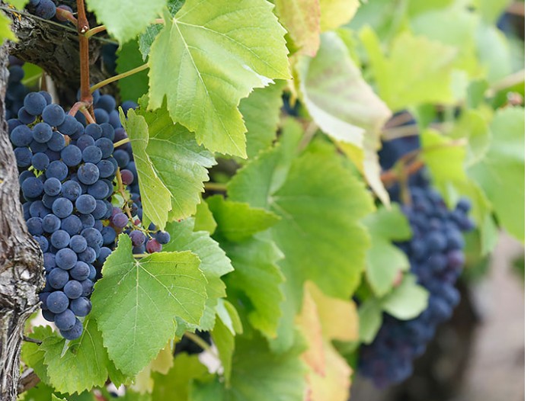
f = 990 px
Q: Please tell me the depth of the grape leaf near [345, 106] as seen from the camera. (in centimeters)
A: It's 71.1 cm away.
